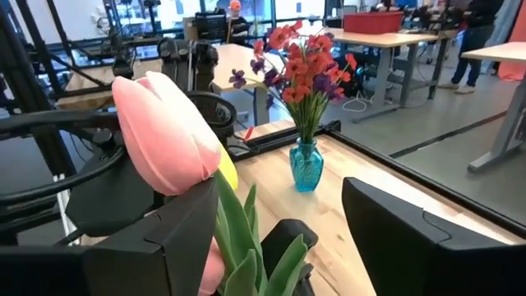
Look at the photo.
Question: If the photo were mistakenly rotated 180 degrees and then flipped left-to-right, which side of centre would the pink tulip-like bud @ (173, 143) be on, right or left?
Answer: left

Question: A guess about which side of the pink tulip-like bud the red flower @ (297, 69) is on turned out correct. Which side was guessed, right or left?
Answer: right

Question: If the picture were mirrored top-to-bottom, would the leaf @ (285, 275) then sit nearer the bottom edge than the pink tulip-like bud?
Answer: no

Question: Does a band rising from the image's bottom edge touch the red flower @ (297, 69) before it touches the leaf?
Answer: no

